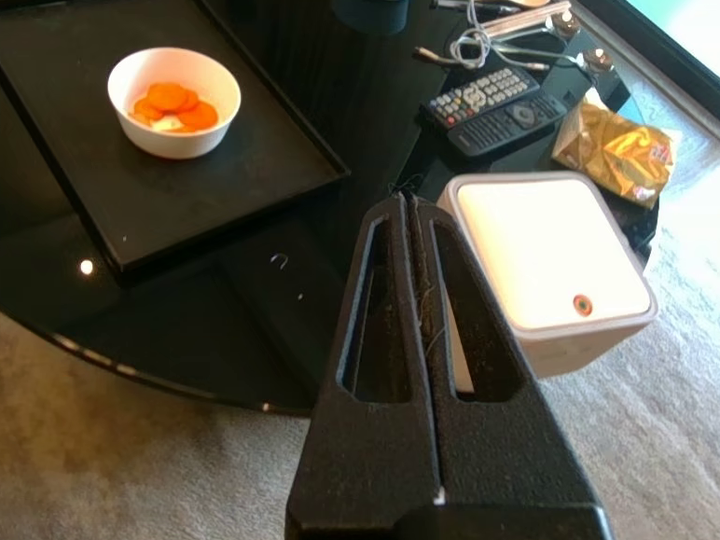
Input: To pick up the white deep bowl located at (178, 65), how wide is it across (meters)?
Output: ~0.120 meters
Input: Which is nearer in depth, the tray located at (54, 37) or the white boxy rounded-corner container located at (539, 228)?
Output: the white boxy rounded-corner container
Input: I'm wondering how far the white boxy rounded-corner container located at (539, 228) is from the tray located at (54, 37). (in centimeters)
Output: ~53.5 centimeters
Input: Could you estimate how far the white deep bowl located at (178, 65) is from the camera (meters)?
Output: ~0.603 meters
